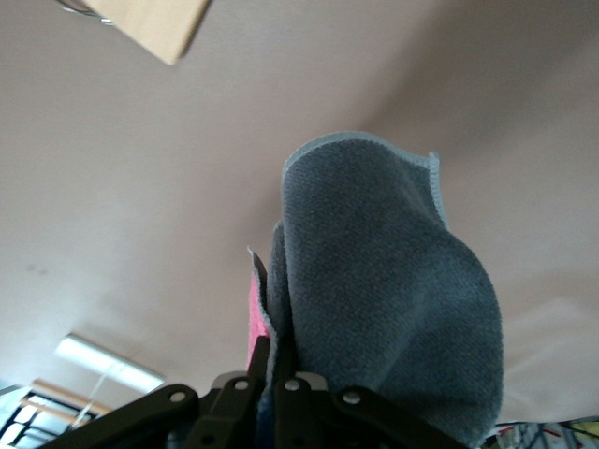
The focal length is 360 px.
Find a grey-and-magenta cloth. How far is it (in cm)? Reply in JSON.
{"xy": [386, 301], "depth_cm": 14.2}
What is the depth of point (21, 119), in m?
0.420
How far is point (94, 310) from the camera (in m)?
0.693
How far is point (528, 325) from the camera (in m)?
0.512
